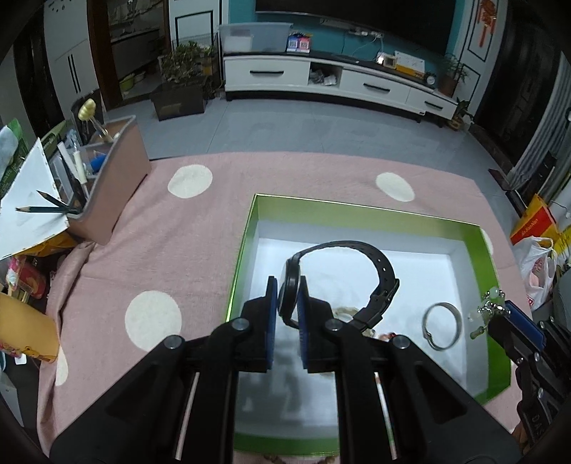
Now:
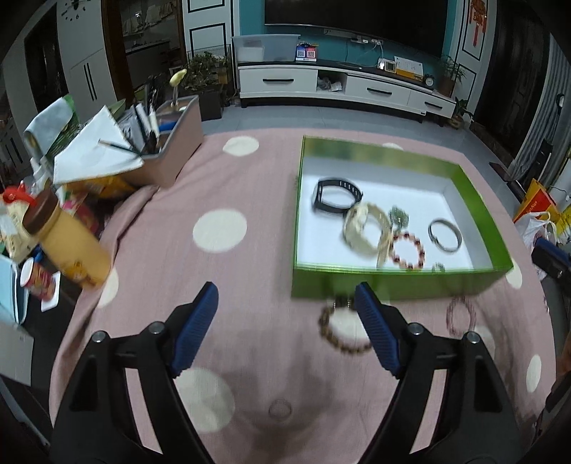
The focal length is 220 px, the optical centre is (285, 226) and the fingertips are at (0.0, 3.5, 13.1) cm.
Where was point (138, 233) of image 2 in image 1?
[78, 306]
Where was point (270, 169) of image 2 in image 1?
[219, 224]
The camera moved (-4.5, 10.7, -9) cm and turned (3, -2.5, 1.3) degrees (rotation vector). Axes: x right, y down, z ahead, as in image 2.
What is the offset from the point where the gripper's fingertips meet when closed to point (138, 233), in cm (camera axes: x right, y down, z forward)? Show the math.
In image 1: (78, 306)
Lens distortion: too large to triangulate
Estimated depth ≈ 26.5 cm
Right of the camera ≈ -21.2 cm
Down from the camera ≈ 1.1 cm
Offset = (right, down, depth) - fingertips = (-21.2, 1.1, 26.5) - (0.0, 3.5, 13.1) = (-21.2, -2.4, 13.4) cm
Would closing now pinch that exact spot? no
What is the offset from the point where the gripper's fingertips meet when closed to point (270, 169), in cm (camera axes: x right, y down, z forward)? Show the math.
In image 1: (219, 224)
Lens distortion: small
With the camera's turn undone = (219, 224) rotated by (-3, 2.5, -1.3) degrees = (229, 237)
Shift in y = 237 - 169 = 68 px
Pixels from centre = 237 - 226 = 11 px
Depth = (focal length · move down - pixels from centre · move ahead) / shift = (220 · 10.7 - 11 · (-9)) / 68 = (2354 - (-99)) / 68 = 2453 / 68 = 36.1 cm
Right of the camera ≈ -2.5 cm
Down from the camera ≈ -9.6 cm
Offset = (right, down, depth) - fingertips = (-2.5, -9.6, 36.1) - (0.0, 3.5, 13.1) = (-2.5, -13.1, 23.0) cm
Would closing now pinch that exact spot? no
